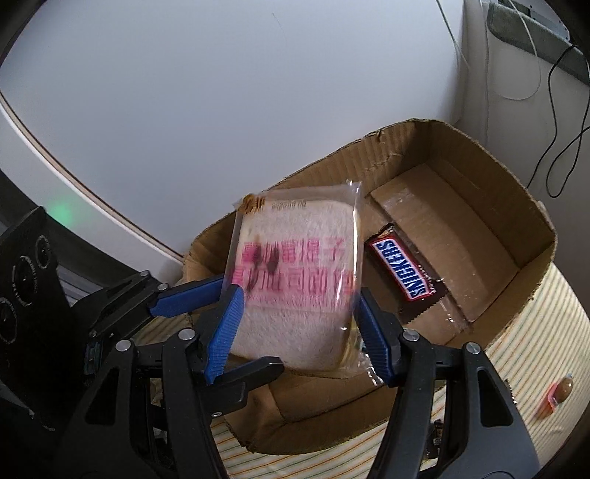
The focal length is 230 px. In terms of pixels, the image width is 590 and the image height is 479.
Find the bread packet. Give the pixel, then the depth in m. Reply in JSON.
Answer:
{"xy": [295, 280], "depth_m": 0.111}

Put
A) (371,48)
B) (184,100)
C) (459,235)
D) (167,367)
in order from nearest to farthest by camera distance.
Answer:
(167,367)
(184,100)
(459,235)
(371,48)

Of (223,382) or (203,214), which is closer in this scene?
(223,382)

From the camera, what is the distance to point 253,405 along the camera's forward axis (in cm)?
14.7

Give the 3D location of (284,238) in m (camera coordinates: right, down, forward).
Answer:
(-0.006, 0.003, 0.124)

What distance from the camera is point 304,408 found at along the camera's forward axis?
0.137m

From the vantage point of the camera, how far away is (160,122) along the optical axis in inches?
5.47

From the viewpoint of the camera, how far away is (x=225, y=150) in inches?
7.59

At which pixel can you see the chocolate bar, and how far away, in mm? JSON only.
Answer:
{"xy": [406, 273], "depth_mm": 148}

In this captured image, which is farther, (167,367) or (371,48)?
(371,48)

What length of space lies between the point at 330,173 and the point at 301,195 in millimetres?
64

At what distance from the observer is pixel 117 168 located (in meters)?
0.137

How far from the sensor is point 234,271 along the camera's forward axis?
13.0 cm

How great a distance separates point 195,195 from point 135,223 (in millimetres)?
66

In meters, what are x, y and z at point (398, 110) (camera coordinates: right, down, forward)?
(0.152, -0.182, 0.277)

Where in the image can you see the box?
(516,206)

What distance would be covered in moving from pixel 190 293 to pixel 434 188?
0.227 m

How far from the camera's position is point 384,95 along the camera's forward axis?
245 mm

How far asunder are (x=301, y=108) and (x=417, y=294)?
7.79 inches

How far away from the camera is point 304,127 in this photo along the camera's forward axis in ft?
0.735
